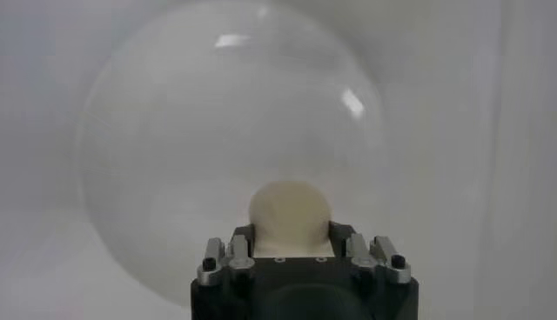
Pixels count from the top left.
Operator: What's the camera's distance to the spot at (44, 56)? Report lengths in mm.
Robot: About 269 millimeters
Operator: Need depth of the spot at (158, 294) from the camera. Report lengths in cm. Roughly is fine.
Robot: About 30 centimeters
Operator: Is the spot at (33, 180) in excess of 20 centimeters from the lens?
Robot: Yes
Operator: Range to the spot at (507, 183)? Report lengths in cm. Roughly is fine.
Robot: About 42 centimeters
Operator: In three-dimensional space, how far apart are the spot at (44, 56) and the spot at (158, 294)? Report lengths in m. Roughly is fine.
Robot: About 0.26 meters
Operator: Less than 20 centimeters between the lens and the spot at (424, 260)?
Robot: No
